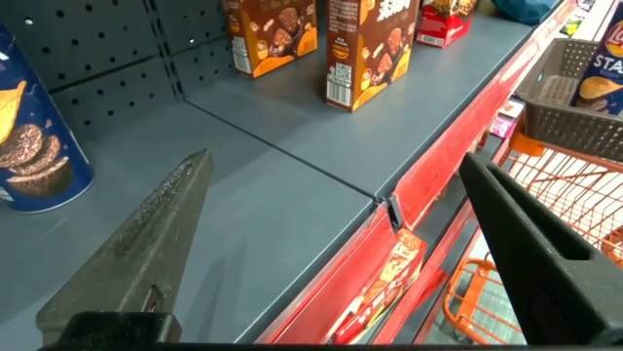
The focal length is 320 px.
Input: Looking from the camera, how much further away is the point at (163, 94) than the point at (47, 122) (centimetres)?
Output: 13.3 centimeters.
Input: Quick one: depth of the grey shelf near (282, 185) (centimetres)?
Output: 25.6 centimeters.
Input: Tell me the distance from the camera to the point at (567, 237). Use centimetres.
Output: 8.2 centimeters.
Input: I need the depth offset of the point at (366, 311) relative to the point at (16, 125), please. Use centimetres.
Output: 30.5 centimeters.
Input: depth of the point at (529, 220)
Use centimetres.
Output: 8.8 centimeters.
